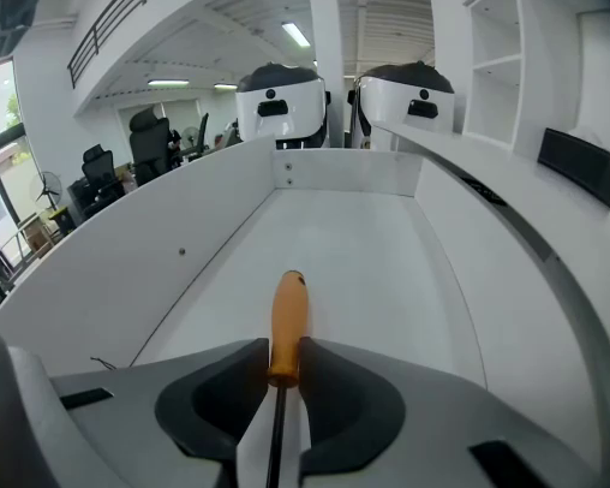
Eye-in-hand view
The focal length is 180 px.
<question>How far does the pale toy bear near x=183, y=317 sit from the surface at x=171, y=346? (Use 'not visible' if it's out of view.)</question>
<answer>not visible</answer>
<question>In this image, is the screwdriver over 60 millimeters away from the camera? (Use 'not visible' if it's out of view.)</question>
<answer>yes</answer>
